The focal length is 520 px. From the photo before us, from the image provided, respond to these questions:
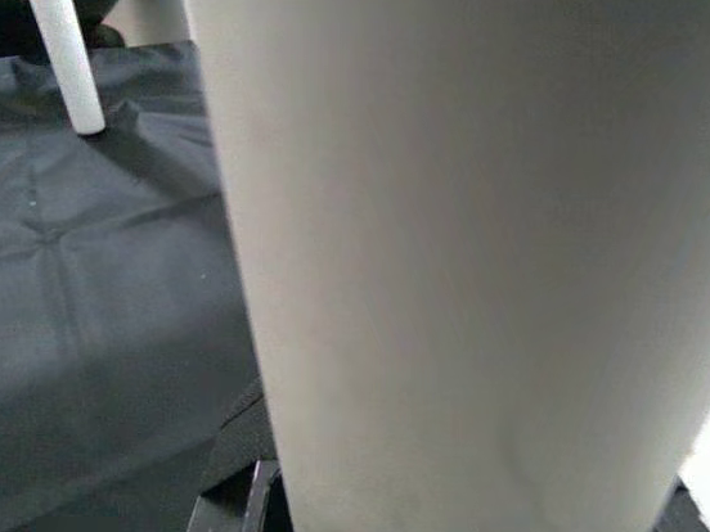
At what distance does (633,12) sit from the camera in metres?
0.036

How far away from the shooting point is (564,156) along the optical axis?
0.041 metres

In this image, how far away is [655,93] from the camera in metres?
0.039

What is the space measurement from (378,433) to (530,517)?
2.2 cm

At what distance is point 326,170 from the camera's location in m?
0.046

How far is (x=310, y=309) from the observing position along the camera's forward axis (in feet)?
0.174

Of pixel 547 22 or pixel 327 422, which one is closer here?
pixel 547 22

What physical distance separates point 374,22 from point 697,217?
0.104 feet

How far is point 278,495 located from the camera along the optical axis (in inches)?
2.67

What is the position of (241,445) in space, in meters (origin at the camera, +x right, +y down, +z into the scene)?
(-0.015, 0.024, 0.072)

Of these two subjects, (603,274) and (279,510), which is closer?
(603,274)

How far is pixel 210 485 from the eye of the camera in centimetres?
6.9

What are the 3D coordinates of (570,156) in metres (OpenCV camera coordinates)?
(0.017, -0.009, 0.041)

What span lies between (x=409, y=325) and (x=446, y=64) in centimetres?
2.4

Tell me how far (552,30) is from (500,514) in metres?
0.053

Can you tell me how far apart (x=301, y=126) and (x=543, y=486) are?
47 mm

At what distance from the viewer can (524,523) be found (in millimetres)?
62

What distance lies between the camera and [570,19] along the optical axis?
1.45 inches

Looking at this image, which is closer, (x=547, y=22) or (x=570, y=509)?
(x=547, y=22)

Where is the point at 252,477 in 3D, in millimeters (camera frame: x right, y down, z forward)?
(-13, 27, 68)
